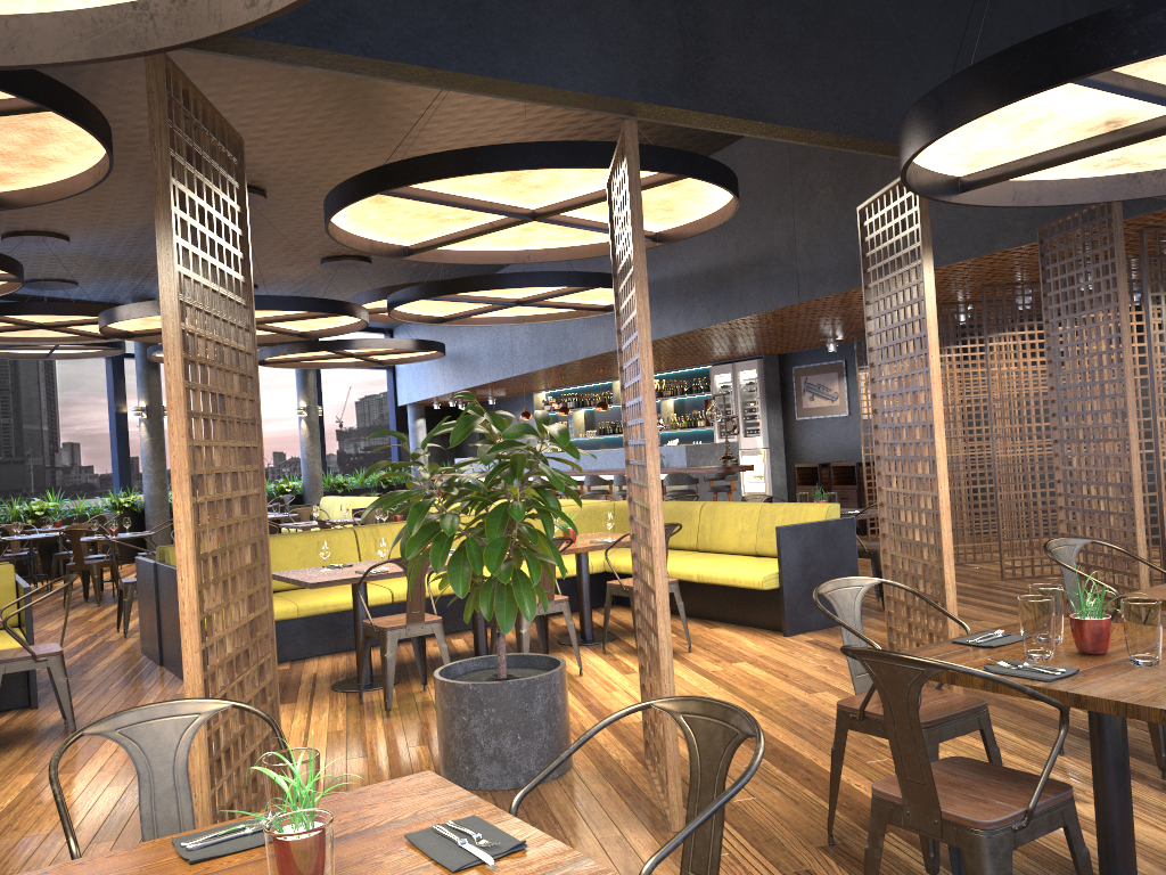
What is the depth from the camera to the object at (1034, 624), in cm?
297.1
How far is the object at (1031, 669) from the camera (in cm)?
284.1
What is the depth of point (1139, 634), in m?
2.771
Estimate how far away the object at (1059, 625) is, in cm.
316.4
